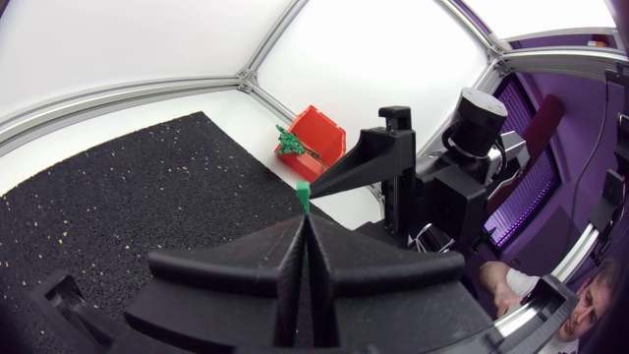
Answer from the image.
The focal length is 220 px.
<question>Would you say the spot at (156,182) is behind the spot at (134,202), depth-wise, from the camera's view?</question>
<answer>yes</answer>
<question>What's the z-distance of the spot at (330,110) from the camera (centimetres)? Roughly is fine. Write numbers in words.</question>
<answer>eighty centimetres</answer>
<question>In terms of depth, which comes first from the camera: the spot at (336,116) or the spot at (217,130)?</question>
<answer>the spot at (217,130)</answer>
